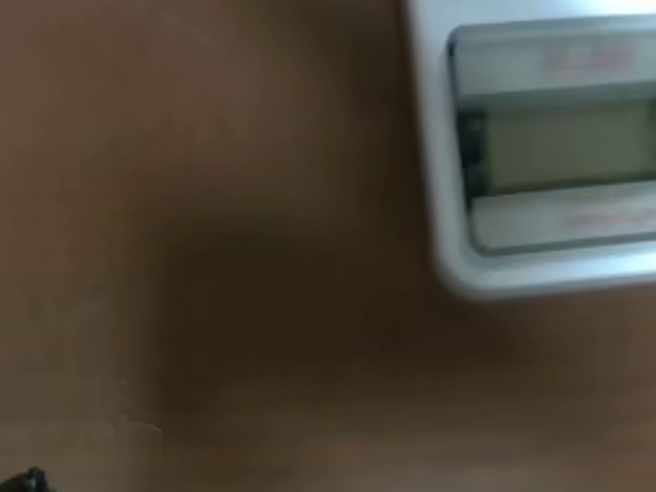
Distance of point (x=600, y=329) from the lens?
The depth of point (x=600, y=329) is 18.6 cm.
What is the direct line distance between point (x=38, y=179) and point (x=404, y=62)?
Going straight from point (x=38, y=179) to point (x=404, y=62) covers 9.9 cm.
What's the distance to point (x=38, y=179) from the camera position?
Relative to the camera, point (x=38, y=179) sits at a depth of 19.8 cm.
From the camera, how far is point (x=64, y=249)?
As far as I can tell, point (x=64, y=249) is 19.4 cm from the camera.
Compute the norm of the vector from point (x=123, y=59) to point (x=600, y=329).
distance from point (x=123, y=59) to point (x=600, y=329) is roughly 14.2 cm
